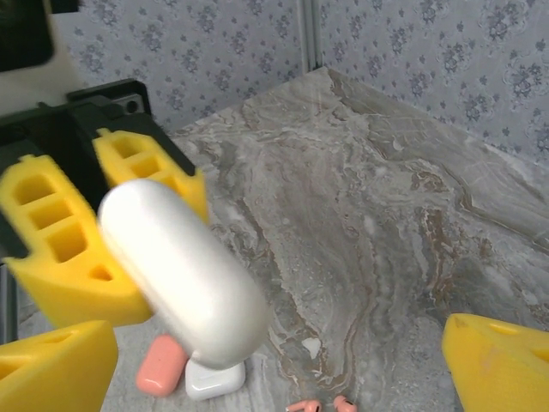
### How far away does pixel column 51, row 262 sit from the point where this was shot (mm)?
Depth: 93 mm.

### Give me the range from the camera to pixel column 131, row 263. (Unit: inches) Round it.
3 in from the camera.

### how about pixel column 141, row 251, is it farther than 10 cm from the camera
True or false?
False

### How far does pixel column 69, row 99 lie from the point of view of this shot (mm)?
That's 142 mm.

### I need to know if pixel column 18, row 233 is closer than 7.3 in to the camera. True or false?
True

